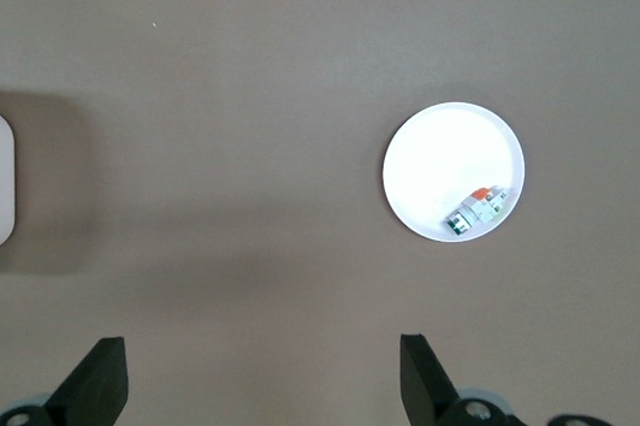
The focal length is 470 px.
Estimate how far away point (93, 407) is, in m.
0.12
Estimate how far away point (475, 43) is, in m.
0.61
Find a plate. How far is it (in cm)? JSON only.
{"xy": [455, 148], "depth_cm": 62.0}
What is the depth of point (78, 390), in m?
0.12
